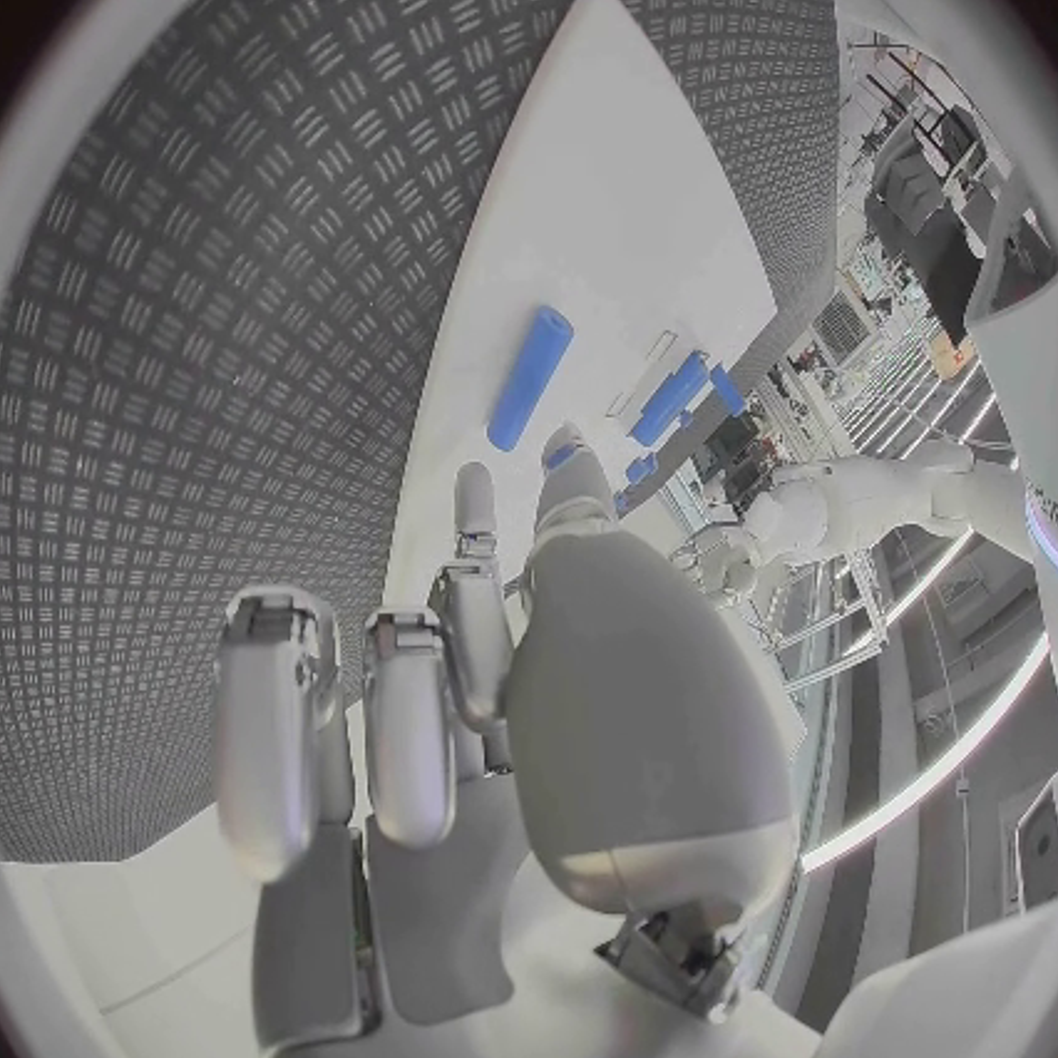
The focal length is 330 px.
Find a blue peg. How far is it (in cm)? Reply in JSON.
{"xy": [530, 378], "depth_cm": 11.1}
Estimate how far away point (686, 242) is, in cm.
11.4
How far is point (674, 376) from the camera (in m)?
0.189
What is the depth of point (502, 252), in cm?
7.8
